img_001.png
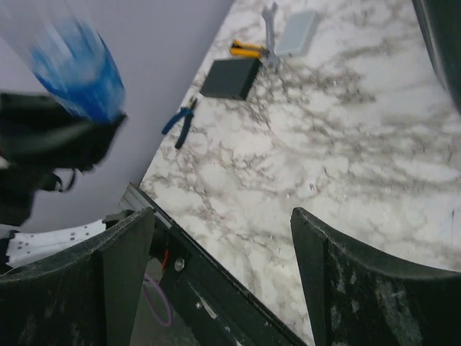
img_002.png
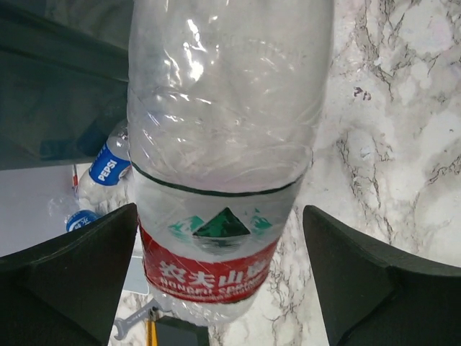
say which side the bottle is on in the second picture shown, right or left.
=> left
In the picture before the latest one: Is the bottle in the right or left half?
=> left
